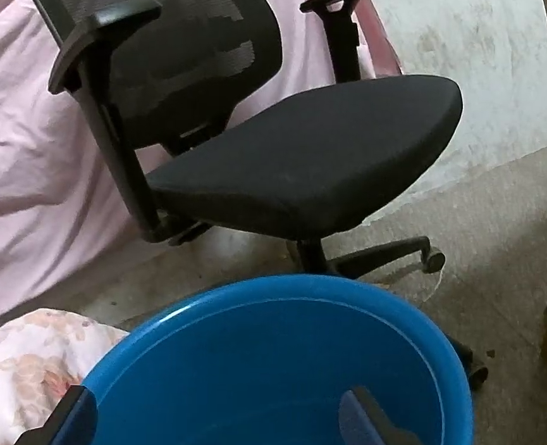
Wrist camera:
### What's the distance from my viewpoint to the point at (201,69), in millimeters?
Roughly 737 millimeters from the viewpoint.

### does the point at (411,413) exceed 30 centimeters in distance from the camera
no

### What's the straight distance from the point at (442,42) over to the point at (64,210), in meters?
~1.263 meters

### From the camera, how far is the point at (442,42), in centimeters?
The point at (442,42) sits about 110.5 centimeters away.

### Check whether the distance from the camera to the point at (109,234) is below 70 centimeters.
no

